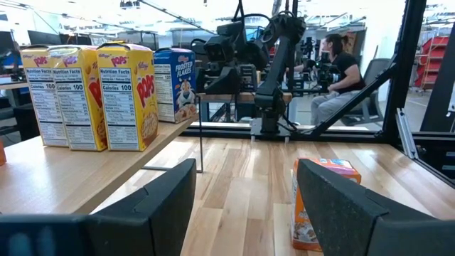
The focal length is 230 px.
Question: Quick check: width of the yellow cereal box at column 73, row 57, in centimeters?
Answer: 4.8

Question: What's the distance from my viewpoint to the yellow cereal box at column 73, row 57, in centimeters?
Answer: 25.1

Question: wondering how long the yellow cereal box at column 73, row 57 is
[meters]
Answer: 0.121

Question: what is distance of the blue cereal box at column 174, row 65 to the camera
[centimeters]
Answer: 38.3

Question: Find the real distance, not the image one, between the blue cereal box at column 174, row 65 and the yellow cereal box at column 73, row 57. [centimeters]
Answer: 15.7

